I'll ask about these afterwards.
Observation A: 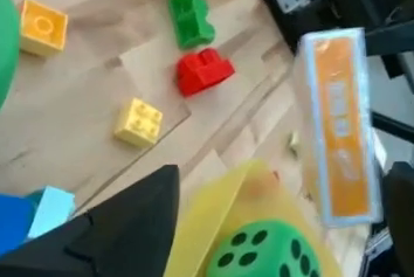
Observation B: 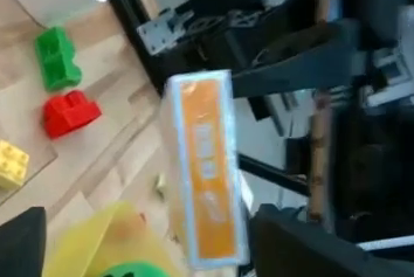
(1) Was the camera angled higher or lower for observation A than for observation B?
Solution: Lower
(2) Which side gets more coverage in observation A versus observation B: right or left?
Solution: Left
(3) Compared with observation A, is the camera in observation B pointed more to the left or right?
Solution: Right
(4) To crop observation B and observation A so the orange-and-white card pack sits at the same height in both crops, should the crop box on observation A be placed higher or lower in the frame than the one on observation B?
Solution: Higher
